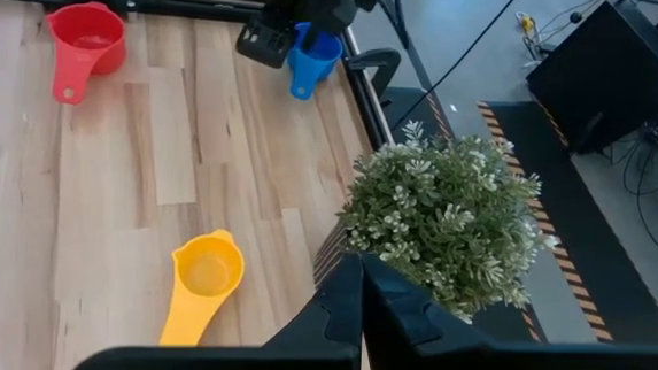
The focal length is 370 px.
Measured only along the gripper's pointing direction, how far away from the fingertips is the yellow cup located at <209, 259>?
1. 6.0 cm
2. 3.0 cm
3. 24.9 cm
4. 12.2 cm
3
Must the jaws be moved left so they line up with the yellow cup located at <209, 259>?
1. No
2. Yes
2
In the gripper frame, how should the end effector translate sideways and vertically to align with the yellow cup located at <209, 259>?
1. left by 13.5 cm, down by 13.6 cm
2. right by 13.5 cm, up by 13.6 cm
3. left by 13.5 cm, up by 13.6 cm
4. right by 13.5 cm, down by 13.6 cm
1
